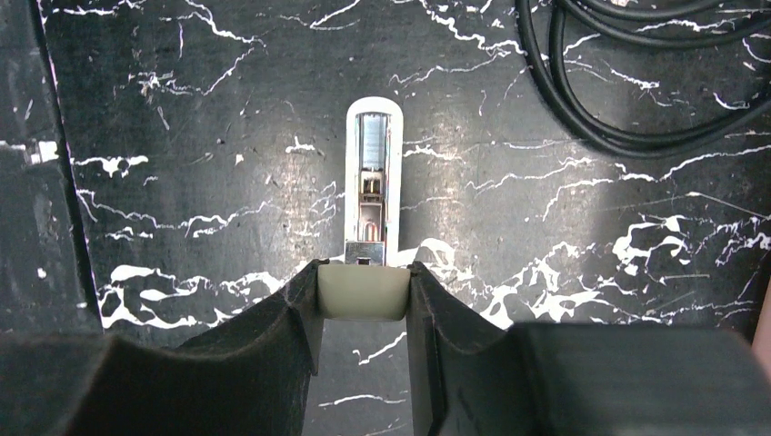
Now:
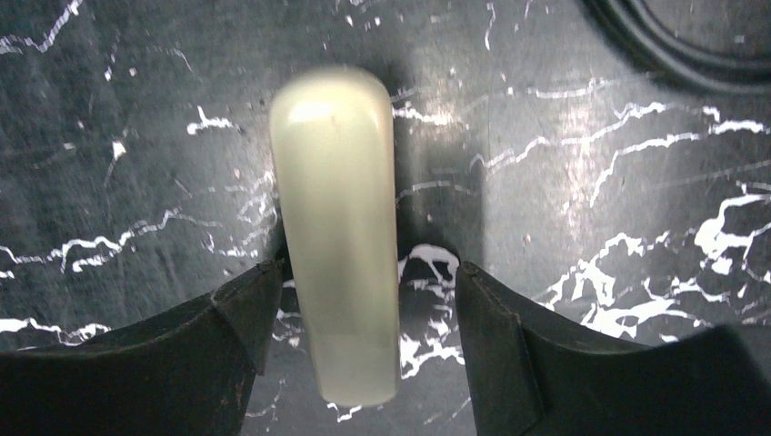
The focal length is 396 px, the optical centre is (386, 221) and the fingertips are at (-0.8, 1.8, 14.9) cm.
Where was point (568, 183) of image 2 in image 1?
[528, 205]
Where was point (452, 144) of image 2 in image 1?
[454, 173]
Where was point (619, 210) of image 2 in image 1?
[562, 225]
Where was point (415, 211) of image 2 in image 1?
[427, 215]
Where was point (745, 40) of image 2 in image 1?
[639, 124]
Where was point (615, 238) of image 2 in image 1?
[559, 244]
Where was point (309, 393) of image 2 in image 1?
[341, 339]
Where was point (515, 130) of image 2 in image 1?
[495, 167]
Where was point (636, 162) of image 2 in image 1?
[573, 194]
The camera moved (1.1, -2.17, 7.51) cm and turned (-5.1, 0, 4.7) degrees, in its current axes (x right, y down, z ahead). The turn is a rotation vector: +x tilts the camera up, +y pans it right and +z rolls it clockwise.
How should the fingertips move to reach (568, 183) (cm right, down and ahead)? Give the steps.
Same point in image 1: (528, 205)
Lens distortion: small
Corrected for the turn = (528, 205) rotated by (5.1, 0, -4.7) degrees = (526, 158)
Disparity in x = 526 - 568 = -42 px
Pixels from centre = 526 - 386 = 140 px
Depth = (focal length · move right - pixels from centre · move ahead) / disparity = (396 · 1.1 - 140 · 7.51) / (-42) = (435.6 - 1051.4) / (-42) = -615.8 / (-42) = 14.7 cm
Right of the camera = (x - centre x) · depth / focal length = (568 - 386) · 14.7 / 396 = 6.8 cm
Down from the camera = (y - centre y) · depth / focal length = (183 - 221) · 14.7 / 396 = -1.4 cm
Offset = (right, down, depth) - fingertips = (6.8, -1.4, 14.7) - (-0.8, 1.8, 14.9) = (7.6, -3.2, -0.2) cm
Would closing now pinch that exact spot? no
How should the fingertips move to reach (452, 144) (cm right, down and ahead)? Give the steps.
Same point in image 1: (454, 173)
Lens distortion: small
Corrected for the turn = (454, 173) rotated by (5.1, 0, -4.7) degrees = (449, 131)
Disparity in y = 131 - 144 = -13 px
Pixels from centre = 131 - 221 = -90 px
Depth = (focal length · move down - pixels from centre · move ahead) / disparity = (396 · (-2.17) - (-90) · 7.51) / (-13) = (-859.32 - (-675.9)) / (-13) = -183.42 / (-13) = 14.1 cm
Right of the camera = (x - centre x) · depth / focal length = (452 - 386) · 14.1 / 396 = 2.4 cm
Down from the camera = (y - centre y) · depth / focal length = (144 - 221) · 14.1 / 396 = -2.7 cm
Offset = (right, down, depth) - fingertips = (2.4, -2.7, 14.1) - (-0.8, 1.8, 14.9) = (3.2, -4.5, -0.8) cm
Would closing now pinch that exact spot? no
